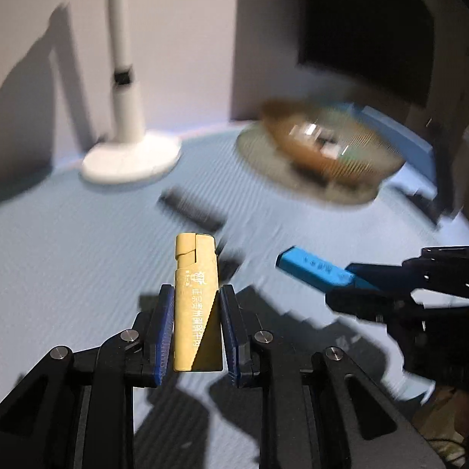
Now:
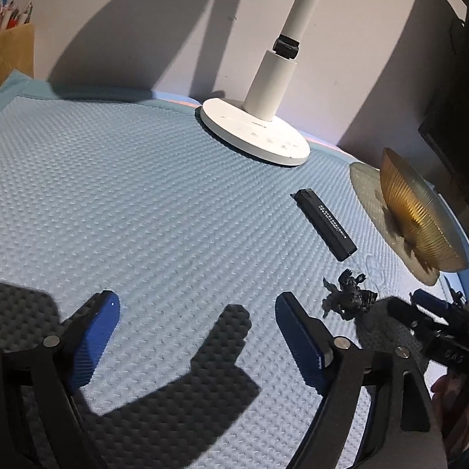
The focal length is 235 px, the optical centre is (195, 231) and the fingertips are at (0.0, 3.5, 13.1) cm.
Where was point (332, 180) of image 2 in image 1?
[210, 164]
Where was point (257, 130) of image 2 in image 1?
[127, 158]
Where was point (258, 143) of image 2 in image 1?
[128, 169]
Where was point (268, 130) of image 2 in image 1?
[137, 152]
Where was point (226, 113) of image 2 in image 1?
[99, 158]
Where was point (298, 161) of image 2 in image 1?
[166, 166]
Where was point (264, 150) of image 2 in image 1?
[134, 173]
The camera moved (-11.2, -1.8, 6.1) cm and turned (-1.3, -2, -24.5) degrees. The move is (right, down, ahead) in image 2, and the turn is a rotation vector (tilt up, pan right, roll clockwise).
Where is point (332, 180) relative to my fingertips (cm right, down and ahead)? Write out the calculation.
Match in image 1: (210, 164)
Lens distortion: too large to triangulate
Estimated depth ≈ 27.7 cm
Right of the camera ≈ 18.8 cm
Down from the camera ≈ -7.0 cm
From the fingertips = (right, down, depth) - fingertips = (18.8, -7.0, 27.7) - (0.0, 3.5, 13.1) = (18.8, -10.5, 14.6) cm
Between the fingers? no
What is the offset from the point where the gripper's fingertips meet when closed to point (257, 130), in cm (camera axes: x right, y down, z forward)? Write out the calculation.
Match in image 1: (127, 158)
Lens distortion: too large to triangulate
Estimated depth ≈ 26.3 cm
Right of the camera ≈ 7.6 cm
Down from the camera ≈ -12.5 cm
From the fingertips = (right, down, depth) - fingertips = (7.6, -12.5, 26.3) - (0.0, 3.5, 13.1) = (7.6, -16.0, 13.2) cm
Between the fingers? no
